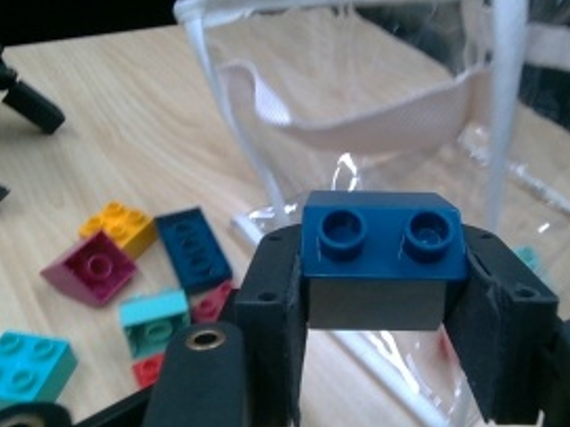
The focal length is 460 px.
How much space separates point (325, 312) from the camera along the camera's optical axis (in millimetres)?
95

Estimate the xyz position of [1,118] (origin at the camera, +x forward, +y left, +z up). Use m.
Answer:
(0.410, 0.233, 0.079)

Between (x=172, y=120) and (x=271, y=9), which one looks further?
(x=172, y=120)

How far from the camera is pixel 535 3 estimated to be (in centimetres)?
26.2

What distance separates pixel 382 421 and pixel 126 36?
20.07 inches

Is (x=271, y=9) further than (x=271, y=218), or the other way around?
(x=271, y=218)

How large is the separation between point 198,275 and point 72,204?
0.390 ft

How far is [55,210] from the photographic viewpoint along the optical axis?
12.99 inches

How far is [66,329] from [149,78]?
0.300 metres

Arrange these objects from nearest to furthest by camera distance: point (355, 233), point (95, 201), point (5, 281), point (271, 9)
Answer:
point (355, 233)
point (271, 9)
point (5, 281)
point (95, 201)

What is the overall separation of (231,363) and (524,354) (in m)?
0.047

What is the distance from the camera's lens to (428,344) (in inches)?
10.21

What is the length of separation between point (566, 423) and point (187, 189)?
0.318 metres

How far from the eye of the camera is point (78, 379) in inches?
9.38

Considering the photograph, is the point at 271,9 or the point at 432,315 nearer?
the point at 432,315

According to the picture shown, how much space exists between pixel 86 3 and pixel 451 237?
1.398m

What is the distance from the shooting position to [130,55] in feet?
1.708

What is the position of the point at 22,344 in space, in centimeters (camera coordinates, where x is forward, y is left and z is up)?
(22.9, 12.3, -6.2)

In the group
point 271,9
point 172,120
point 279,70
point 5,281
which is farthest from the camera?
point 172,120

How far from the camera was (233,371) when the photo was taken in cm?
6.2

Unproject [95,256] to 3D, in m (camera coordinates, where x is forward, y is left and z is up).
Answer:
(0.269, 0.105, -0.024)

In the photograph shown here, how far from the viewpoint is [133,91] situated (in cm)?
46.1

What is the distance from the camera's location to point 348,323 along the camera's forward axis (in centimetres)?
9.7
